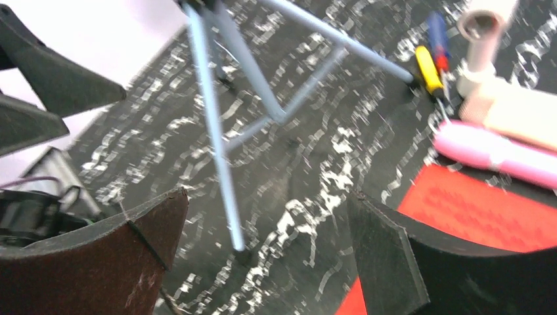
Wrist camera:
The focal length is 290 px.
Query: If the hand sits mid-frame, which side of it, right or left, has more room to spare because of the pink mic?
A) right
B) left
Result: B
Query: Which way, right or left, should the pink mic be pushed, as seen from the camera, to bring it to the middle of the picture?
A) left
B) right
Result: A
